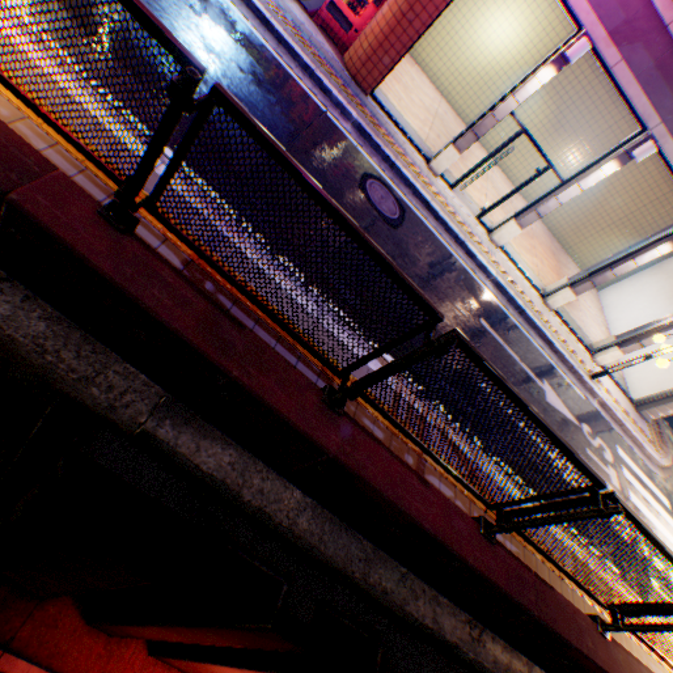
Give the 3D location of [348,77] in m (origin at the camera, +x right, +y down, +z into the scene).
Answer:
(0.30, -6.71, 11.03)

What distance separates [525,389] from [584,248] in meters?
12.8

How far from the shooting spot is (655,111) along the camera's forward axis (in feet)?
32.9

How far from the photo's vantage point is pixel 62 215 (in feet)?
9.26

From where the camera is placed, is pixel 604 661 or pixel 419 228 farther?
pixel 419 228

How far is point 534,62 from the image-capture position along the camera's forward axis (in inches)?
629

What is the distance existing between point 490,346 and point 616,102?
12.7 m

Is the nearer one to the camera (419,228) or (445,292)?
(445,292)

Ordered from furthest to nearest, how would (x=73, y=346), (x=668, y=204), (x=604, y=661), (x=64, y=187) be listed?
1. (x=668, y=204)
2. (x=604, y=661)
3. (x=73, y=346)
4. (x=64, y=187)

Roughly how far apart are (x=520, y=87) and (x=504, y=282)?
479 centimetres

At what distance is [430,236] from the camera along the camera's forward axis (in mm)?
10493

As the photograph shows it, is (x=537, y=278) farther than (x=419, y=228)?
Yes

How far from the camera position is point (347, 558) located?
161 inches

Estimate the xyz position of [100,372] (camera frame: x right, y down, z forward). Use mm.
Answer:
(-1905, 289, 3275)

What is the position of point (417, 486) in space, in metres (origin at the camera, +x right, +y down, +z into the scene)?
(0.77, 1.45, 4.07)

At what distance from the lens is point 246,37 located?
865 centimetres

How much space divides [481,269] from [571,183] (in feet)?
10.4

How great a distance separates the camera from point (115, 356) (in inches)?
135

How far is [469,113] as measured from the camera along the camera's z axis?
1750 centimetres

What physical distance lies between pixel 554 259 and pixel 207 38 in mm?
15525

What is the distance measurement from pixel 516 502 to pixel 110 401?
3970 millimetres

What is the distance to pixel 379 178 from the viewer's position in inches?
392

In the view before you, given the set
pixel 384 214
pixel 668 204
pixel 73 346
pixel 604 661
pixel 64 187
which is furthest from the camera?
pixel 668 204
